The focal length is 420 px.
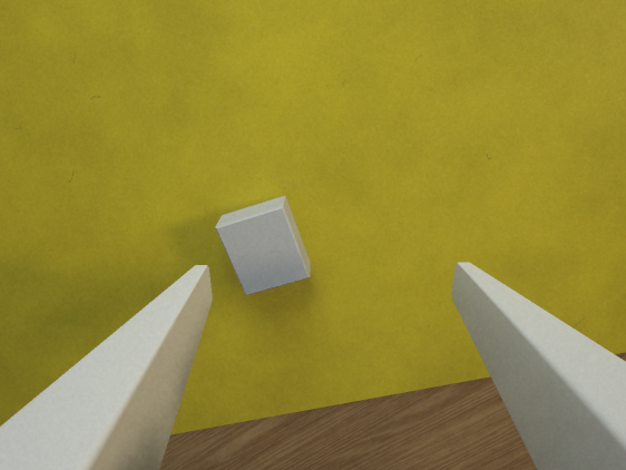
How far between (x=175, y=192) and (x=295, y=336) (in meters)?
0.108

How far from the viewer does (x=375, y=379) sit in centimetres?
26.4

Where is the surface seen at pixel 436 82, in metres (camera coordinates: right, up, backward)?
(0.057, 0.070, -0.195)

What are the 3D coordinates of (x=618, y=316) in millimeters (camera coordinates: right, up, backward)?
(175, -47, -244)

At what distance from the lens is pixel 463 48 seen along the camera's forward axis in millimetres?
189

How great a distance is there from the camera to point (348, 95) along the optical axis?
19.7 cm

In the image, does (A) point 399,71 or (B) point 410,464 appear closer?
(A) point 399,71

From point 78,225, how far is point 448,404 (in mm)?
244

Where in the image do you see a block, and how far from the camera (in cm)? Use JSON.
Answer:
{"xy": [264, 245], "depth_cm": 20.8}

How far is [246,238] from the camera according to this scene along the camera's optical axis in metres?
0.207

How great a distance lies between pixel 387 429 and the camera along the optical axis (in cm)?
28.2

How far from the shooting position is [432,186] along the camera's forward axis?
0.214 m

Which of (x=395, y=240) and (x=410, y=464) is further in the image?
(x=410, y=464)

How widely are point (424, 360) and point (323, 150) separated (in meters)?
0.141

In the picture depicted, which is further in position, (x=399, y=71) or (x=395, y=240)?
(x=395, y=240)

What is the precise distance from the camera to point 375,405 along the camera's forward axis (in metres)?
0.274

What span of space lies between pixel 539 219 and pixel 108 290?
9.34 inches

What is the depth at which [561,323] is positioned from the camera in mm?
121
